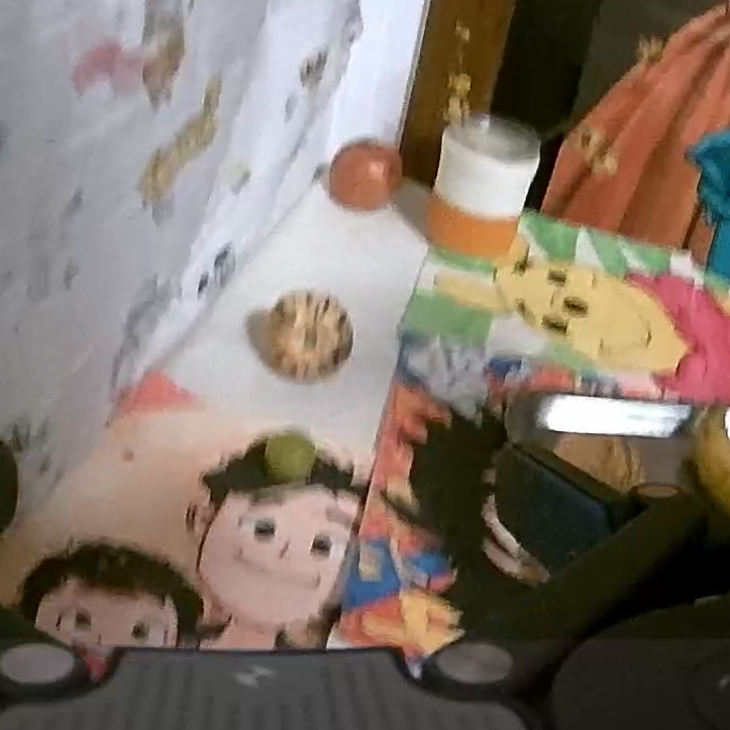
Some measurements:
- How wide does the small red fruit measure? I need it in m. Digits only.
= 0.066
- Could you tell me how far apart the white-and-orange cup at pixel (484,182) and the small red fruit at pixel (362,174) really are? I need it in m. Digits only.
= 0.112
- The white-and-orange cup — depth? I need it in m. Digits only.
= 0.584
